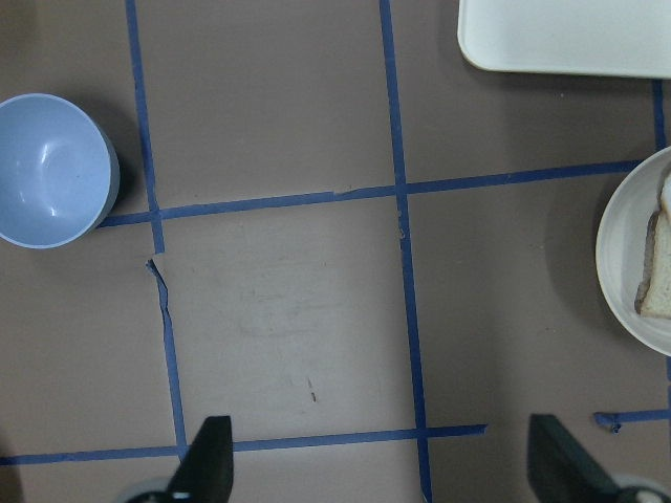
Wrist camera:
<question>Is the spot at pixel column 413, row 373 farther from the camera than the spot at pixel column 214, row 430, or is it the other way around?
A. the spot at pixel column 413, row 373
B. the spot at pixel column 214, row 430</question>
<answer>A.</answer>
<question>Find the real distance, not the image one, between the spot at pixel column 413, row 373 and the spot at pixel column 35, row 59.
A. 478 millimetres
B. 693 millimetres</question>
<answer>A.</answer>
<question>Tell me the distance from the viewpoint to the spot at pixel column 254, row 27.
A. 769 millimetres
B. 457 millimetres
C. 1294 millimetres</question>
<answer>B.</answer>
<question>Camera-to-spot at pixel column 382, row 170 range?
A. 460 millimetres
B. 679 millimetres</question>
<answer>A.</answer>
<question>Tell me the distance from the viewpoint to the spot at pixel column 35, row 59.
A. 286 millimetres
B. 771 millimetres
C. 470 millimetres</question>
<answer>C.</answer>
<question>What's the z-distance of the spot at pixel column 630, row 427 from the camera?
A. 466 millimetres
B. 259 millimetres</question>
<answer>A.</answer>
<question>What's the range from the camera to the spot at pixel column 42, row 28?
A. 899 millimetres
B. 126 millimetres
C. 467 millimetres
D. 243 millimetres</question>
<answer>C.</answer>
<question>Estimate, in the real 3D scene, the distance from the spot at pixel column 42, row 28 to the spot at pixel column 382, row 170.
A. 356 millimetres
B. 187 millimetres
C. 677 millimetres
D. 1291 millimetres</question>
<answer>A.</answer>
